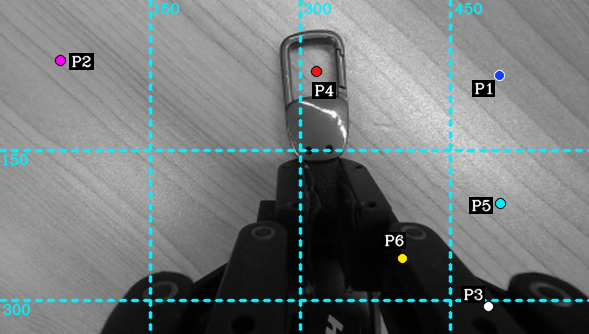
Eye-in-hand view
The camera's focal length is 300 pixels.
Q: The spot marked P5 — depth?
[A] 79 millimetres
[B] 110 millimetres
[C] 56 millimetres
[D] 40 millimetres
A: B
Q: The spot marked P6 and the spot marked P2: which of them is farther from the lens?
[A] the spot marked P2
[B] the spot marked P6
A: A
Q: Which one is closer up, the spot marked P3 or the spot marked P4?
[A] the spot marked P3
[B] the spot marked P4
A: A
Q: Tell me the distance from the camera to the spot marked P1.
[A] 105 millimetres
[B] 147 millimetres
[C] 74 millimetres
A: A
